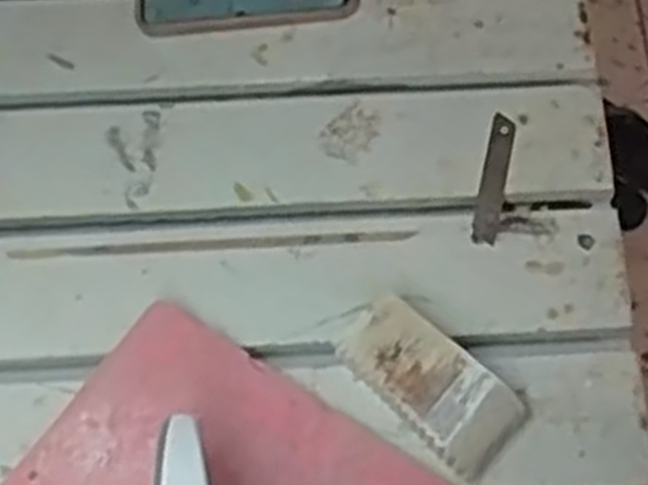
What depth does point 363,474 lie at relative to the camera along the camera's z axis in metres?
0.639

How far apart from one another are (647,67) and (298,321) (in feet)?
3.779

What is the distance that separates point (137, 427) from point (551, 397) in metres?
0.254

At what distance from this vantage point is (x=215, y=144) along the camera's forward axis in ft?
2.535

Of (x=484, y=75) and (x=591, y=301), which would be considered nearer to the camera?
(x=591, y=301)

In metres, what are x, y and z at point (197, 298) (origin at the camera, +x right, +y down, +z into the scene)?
(-0.080, 0.036, 0.708)

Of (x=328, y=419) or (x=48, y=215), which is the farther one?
(x=48, y=215)

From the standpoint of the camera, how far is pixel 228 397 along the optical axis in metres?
0.670

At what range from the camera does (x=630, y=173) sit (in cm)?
156.0

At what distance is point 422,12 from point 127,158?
9.62 inches

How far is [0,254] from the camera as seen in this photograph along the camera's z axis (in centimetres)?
74.4

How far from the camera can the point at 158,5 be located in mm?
817

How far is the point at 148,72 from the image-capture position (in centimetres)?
80.1

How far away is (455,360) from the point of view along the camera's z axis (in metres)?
0.646

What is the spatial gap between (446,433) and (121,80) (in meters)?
0.364

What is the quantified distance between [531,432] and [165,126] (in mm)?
341

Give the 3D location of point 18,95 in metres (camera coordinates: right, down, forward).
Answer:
(-0.220, -0.108, 0.807)

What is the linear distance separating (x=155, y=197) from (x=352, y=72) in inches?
6.65

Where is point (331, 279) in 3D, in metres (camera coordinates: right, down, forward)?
(0.006, 0.024, 0.707)

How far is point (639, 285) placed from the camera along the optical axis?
149.4 cm
